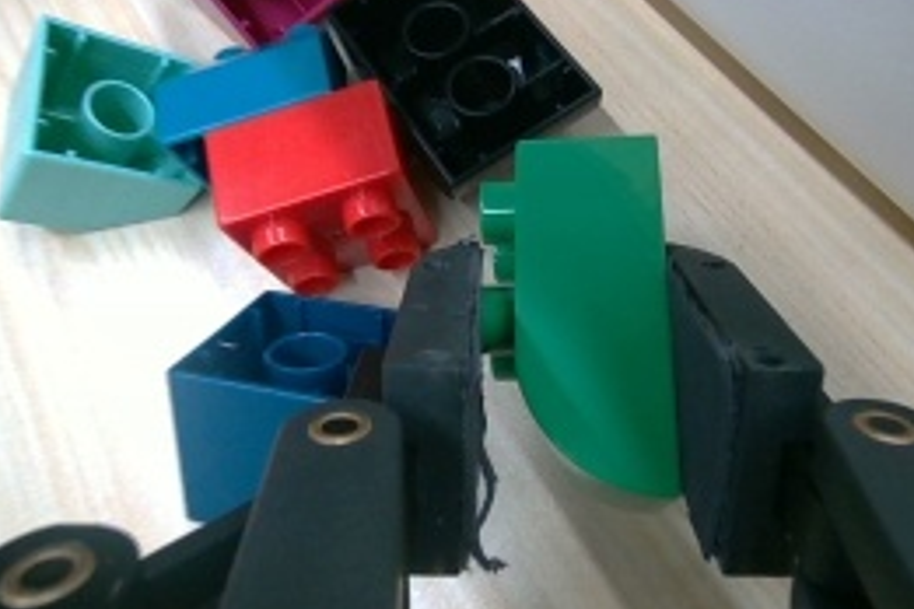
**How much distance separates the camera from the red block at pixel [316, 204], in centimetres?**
12.5 cm

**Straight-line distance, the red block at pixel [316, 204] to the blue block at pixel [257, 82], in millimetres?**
26 mm

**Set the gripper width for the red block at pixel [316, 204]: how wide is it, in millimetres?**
30 mm

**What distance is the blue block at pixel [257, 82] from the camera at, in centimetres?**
13.3 cm

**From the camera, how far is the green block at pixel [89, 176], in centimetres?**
14.4 cm

